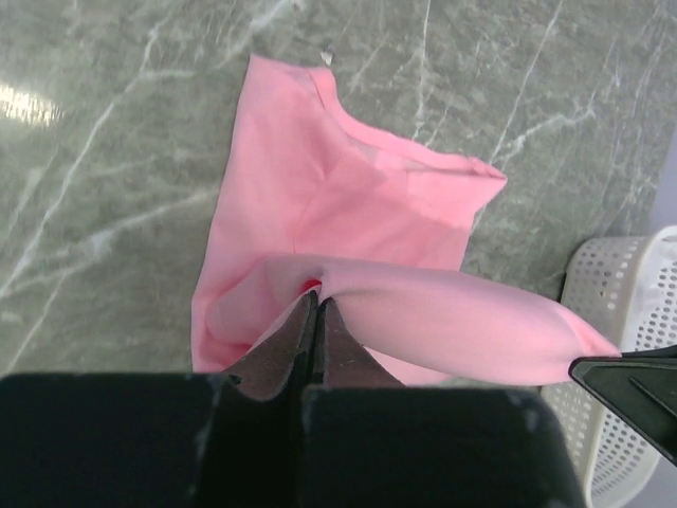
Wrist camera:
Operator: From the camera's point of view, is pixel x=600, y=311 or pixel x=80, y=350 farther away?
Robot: pixel x=600, y=311
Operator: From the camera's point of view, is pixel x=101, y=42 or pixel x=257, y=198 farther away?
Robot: pixel x=257, y=198
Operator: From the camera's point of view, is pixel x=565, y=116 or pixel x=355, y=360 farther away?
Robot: pixel x=565, y=116
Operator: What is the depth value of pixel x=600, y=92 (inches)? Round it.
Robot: 19
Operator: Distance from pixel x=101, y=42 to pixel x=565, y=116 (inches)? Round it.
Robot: 18
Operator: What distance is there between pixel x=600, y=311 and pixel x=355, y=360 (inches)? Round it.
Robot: 19
